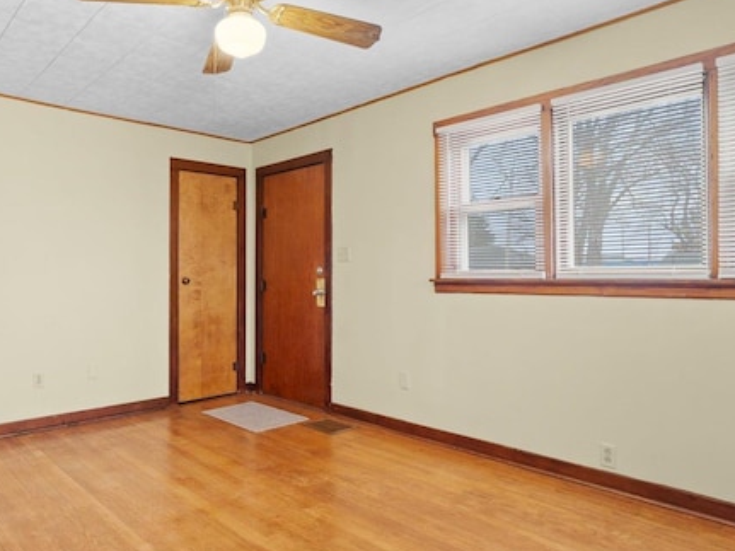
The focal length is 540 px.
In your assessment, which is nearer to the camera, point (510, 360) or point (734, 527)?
point (734, 527)

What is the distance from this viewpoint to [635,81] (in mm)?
3049

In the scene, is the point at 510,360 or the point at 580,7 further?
the point at 510,360

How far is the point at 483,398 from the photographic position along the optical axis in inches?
143

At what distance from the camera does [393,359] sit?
4.18 m

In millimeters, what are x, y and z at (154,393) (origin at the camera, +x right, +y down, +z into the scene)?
(-1893, 1043, 4607)

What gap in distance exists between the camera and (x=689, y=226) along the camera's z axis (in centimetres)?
292

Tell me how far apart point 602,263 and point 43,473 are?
347 cm

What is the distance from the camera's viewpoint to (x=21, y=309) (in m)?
3.83

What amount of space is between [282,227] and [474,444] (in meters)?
2.63

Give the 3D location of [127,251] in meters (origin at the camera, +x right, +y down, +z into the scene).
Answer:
(-2.07, -0.21, 4.47)

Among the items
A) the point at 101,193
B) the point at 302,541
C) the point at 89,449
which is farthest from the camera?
the point at 101,193

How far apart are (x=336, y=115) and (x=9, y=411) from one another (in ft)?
11.4

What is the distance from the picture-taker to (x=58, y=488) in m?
2.82

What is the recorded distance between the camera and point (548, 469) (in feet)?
10.9

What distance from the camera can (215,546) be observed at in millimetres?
2279

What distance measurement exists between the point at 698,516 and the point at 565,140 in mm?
2056

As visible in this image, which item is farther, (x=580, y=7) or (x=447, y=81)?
(x=447, y=81)

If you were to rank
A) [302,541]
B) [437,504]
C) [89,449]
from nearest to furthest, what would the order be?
[302,541] < [437,504] < [89,449]

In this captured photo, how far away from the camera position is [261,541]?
234 cm

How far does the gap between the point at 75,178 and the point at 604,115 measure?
3.78m

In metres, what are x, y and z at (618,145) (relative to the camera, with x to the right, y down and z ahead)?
(1.34, -0.70, 3.15)

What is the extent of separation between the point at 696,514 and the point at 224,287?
3968 millimetres
